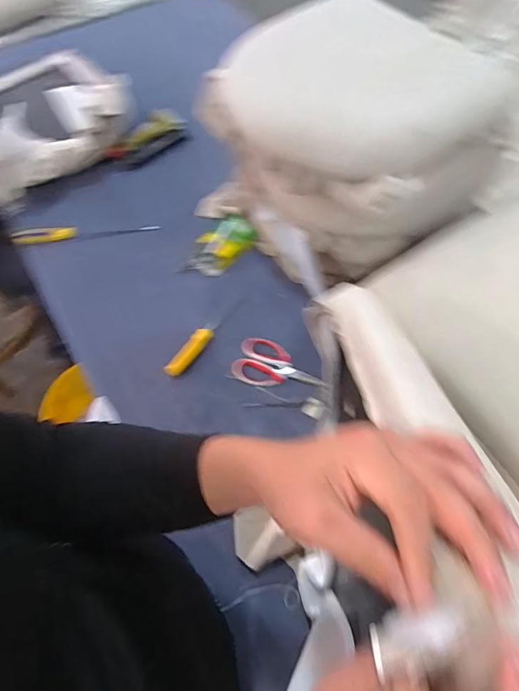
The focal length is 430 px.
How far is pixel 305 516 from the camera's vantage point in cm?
25.6

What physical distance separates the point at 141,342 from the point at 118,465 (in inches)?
22.84

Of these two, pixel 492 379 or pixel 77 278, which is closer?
pixel 492 379

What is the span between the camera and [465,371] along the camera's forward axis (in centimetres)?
66.6

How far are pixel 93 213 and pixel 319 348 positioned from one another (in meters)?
0.816

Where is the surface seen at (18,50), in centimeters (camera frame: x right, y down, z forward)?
(-83.6, -104.2, 157.0)

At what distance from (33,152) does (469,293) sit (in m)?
1.096

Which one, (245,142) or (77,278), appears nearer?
(245,142)

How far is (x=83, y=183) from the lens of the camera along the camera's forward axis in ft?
3.816

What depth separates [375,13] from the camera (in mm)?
795

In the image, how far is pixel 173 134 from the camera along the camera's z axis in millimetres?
1207

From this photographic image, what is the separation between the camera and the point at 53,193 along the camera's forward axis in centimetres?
114.8

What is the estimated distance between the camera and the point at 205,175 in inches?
44.49

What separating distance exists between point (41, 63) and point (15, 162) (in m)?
0.483

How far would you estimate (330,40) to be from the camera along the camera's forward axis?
81.1cm

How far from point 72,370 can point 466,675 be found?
129.7 cm

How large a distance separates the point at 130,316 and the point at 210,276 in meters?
0.196

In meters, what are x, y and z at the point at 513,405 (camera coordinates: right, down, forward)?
(0.387, 0.090, 0.627)

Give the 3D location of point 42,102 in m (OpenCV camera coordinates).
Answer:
(-0.559, -0.637, 1.163)

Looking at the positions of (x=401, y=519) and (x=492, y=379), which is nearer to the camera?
(x=401, y=519)

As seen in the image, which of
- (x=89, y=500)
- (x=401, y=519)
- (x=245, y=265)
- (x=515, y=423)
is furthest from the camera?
(x=245, y=265)

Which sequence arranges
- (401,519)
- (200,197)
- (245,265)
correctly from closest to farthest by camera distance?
(401,519), (245,265), (200,197)

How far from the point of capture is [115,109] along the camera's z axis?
3.507ft
